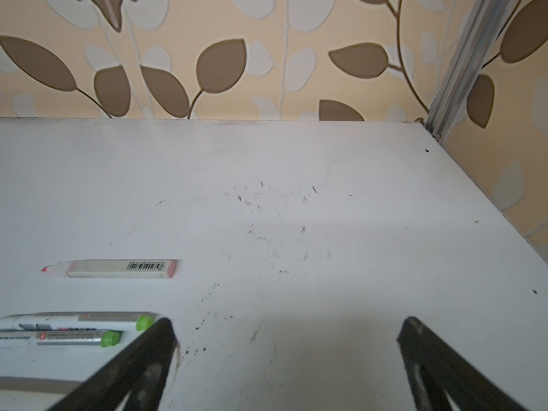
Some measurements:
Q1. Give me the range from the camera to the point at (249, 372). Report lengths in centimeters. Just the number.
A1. 16.8

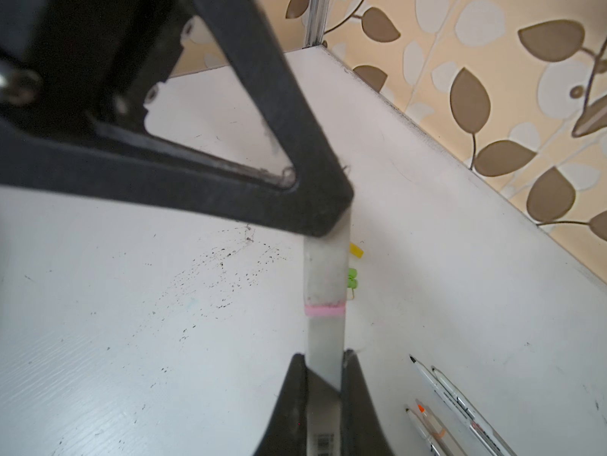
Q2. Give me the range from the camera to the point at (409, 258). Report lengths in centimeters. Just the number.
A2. 37.0

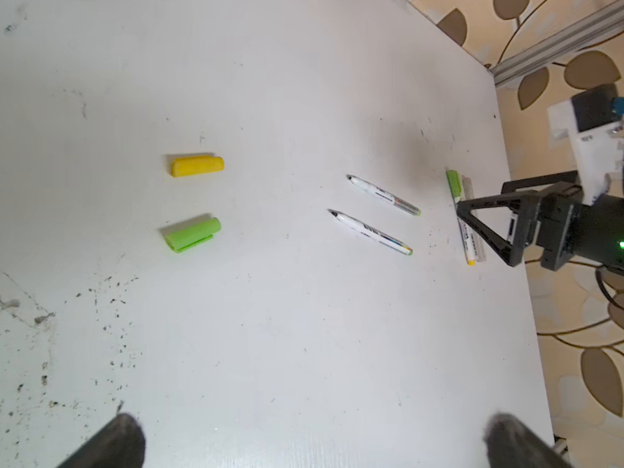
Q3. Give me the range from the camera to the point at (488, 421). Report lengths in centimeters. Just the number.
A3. 50.0

